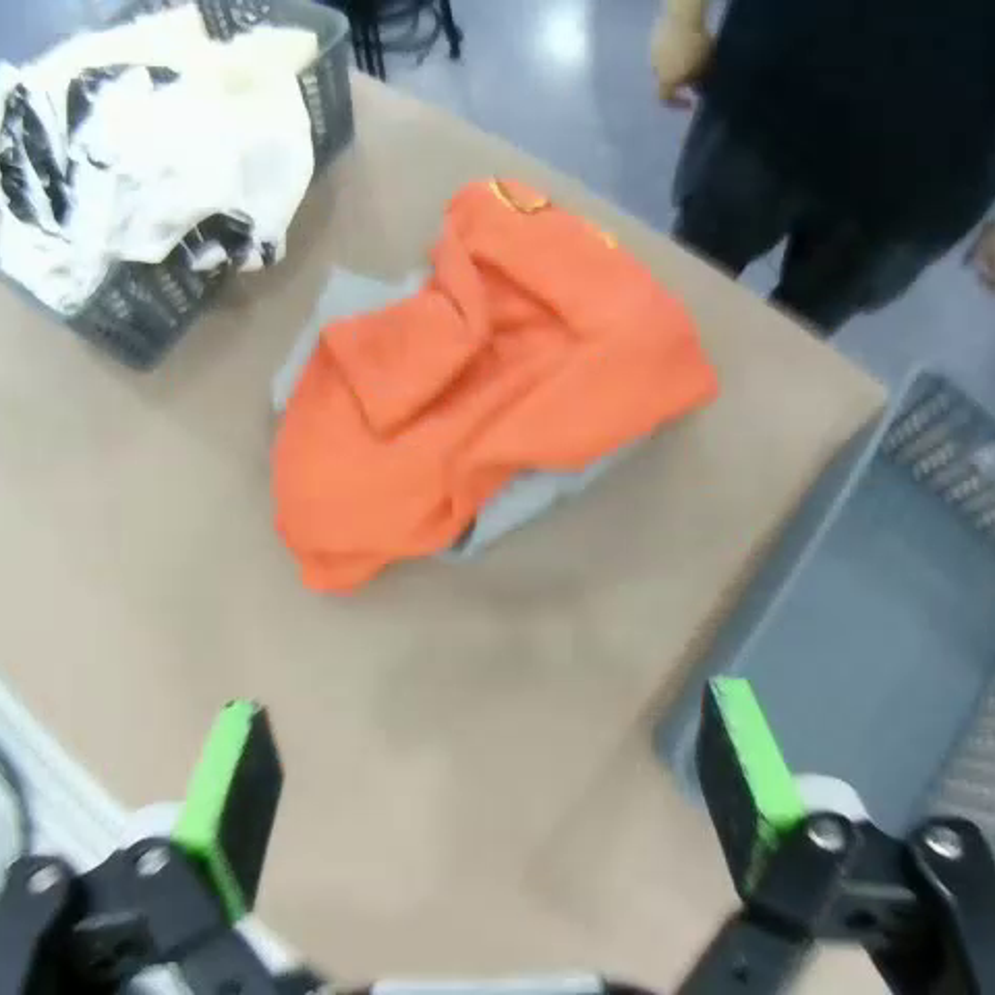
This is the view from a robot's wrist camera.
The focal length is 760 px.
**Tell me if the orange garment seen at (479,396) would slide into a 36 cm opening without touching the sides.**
Yes

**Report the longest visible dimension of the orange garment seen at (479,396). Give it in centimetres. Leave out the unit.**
28.2

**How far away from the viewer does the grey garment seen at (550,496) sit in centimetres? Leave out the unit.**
48.4

